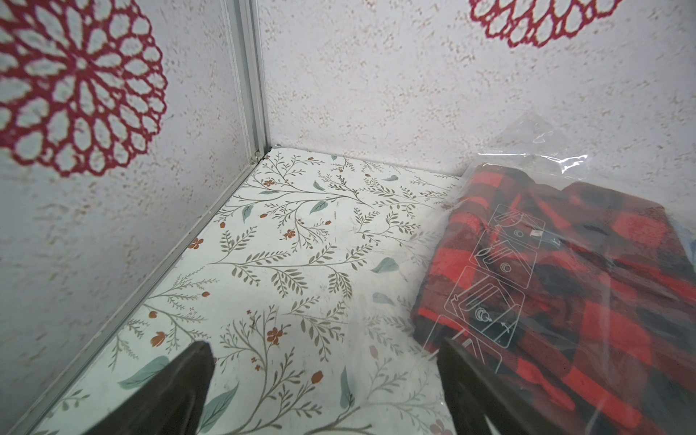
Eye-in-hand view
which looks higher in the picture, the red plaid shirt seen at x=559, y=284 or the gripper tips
the red plaid shirt seen at x=559, y=284
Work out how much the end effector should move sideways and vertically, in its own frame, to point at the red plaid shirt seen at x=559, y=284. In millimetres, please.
right by 201 mm; down by 59 mm
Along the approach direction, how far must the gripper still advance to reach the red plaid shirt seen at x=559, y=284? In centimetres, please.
10.2 cm
